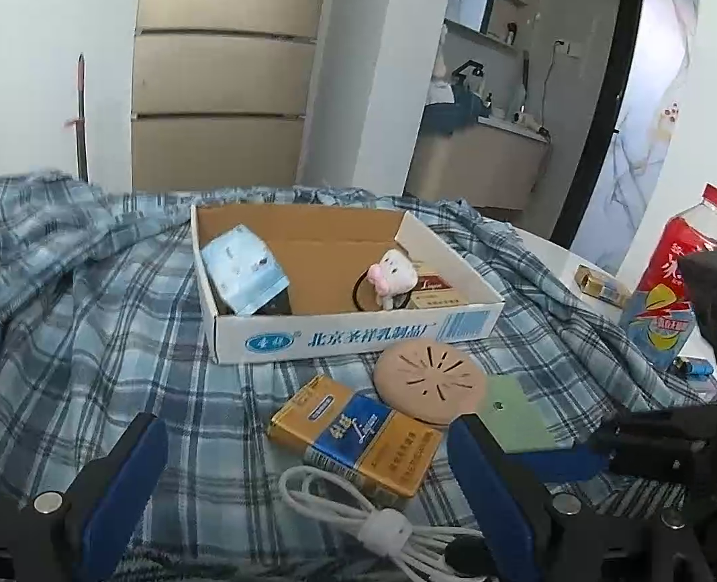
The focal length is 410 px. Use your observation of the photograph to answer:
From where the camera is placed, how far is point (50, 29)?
959 millimetres

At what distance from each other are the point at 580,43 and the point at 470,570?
2.406m

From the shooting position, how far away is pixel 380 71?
4.215 feet

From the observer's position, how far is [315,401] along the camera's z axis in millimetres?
231

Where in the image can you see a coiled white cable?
(389, 532)

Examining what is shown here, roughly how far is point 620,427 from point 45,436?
30.8 centimetres

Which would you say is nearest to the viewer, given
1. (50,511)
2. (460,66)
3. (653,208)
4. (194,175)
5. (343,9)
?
(50,511)

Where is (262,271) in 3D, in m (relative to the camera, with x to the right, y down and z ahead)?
(-0.061, -0.012, 0.260)

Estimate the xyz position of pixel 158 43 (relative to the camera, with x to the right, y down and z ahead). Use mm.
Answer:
(-510, -675, 861)

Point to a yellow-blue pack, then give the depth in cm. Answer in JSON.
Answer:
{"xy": [355, 441], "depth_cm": 21.2}

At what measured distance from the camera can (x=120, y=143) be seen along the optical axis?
1358 millimetres

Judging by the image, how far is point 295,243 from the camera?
0.424 m

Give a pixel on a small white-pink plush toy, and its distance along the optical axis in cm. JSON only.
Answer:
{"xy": [391, 272], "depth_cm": 33.4}

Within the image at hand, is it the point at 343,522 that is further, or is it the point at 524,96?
the point at 524,96

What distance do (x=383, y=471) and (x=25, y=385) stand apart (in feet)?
0.733

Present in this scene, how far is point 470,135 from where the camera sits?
1562mm

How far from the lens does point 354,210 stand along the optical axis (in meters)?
0.445

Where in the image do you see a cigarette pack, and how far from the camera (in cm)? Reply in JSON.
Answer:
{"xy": [433, 290], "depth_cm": 36.0}

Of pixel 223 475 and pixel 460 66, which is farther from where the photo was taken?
pixel 460 66

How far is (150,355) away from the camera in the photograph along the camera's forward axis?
0.815 ft

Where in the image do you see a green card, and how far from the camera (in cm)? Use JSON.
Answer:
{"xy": [522, 414], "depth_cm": 28.1}

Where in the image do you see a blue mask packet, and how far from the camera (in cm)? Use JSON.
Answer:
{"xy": [244, 270], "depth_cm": 26.4}

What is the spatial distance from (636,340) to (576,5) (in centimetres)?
220.3
